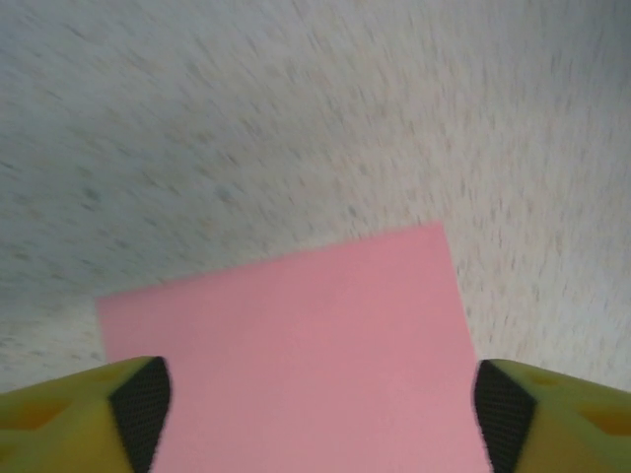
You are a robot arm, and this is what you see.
- the sheet at (295,344) forward separation from the gripper tips along the approach axis: 9 cm
